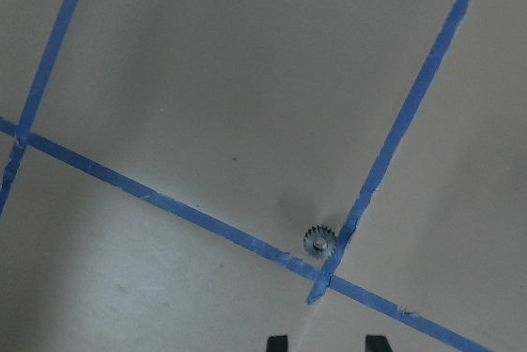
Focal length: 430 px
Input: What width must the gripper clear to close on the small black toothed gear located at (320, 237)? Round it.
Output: 2cm.
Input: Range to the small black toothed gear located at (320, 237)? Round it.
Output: 30cm.
